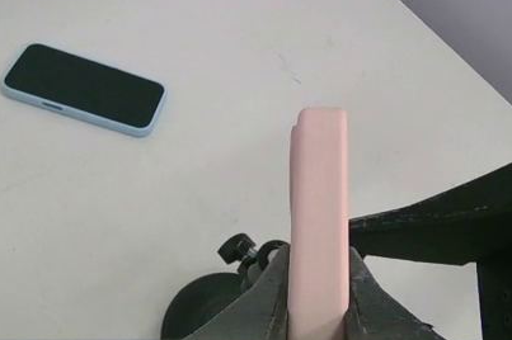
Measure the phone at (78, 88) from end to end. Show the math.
True span ≈ 14.7 cm
Endpoints: (12, 66), (157, 114)
Span in pixels = √((157 - 12)² + (114 - 66)²) = 153 px
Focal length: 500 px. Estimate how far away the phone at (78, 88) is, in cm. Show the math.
Distance from the camera = focal length · true span / span in pixels = 500 · 14.7 / 153 = 48.0 cm
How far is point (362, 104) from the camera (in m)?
0.657
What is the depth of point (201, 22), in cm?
63.4
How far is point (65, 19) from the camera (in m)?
0.562
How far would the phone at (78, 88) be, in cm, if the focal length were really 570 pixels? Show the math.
Distance from the camera = focal length · true span / span in pixels = 570 · 14.7 / 153 = 54.8 cm
